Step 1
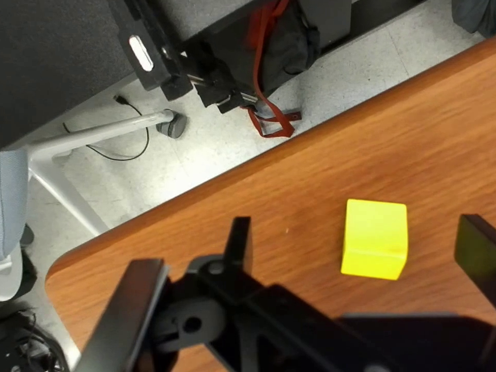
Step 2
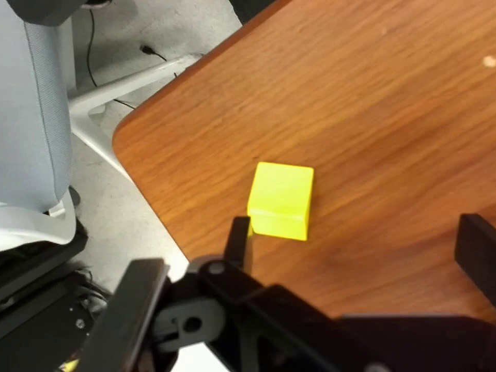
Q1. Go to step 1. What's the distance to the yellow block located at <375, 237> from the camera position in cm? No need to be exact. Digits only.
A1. 18

